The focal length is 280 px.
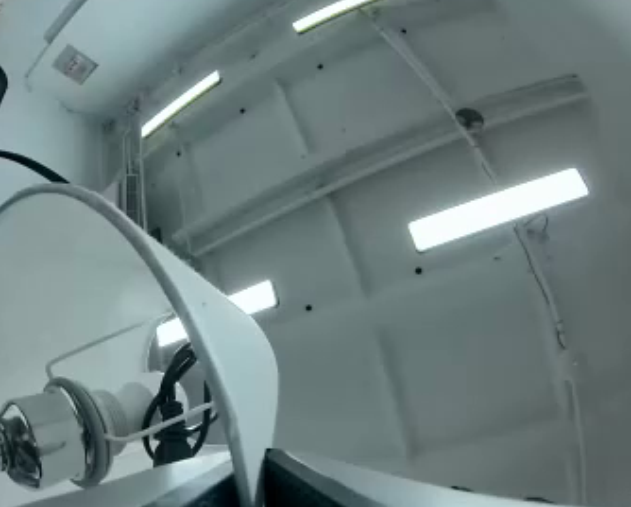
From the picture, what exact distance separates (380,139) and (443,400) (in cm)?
244.9

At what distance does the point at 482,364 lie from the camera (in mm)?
2247

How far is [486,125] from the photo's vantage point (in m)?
2.557

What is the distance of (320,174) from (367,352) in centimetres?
179.0

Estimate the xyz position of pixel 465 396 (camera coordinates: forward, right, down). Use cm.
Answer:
(221.6, 135.3, 117.2)

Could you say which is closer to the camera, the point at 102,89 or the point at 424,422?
the point at 424,422

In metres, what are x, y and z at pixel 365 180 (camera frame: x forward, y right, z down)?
(2.908, 0.502, -0.726)

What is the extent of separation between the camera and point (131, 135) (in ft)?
12.241

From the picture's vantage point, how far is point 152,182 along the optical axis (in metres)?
3.770

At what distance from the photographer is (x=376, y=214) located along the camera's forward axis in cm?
280.2

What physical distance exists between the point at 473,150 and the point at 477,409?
7.739 feet

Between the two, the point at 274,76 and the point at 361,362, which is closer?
the point at 361,362

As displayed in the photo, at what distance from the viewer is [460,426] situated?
7.071 feet

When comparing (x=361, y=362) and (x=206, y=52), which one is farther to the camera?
(x=206, y=52)

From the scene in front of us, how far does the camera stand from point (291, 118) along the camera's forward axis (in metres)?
3.238

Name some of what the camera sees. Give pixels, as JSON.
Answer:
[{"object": "chrome socket", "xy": [59, 439]}]

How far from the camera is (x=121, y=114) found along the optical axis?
3.966 metres

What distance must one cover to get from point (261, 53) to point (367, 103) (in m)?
1.620
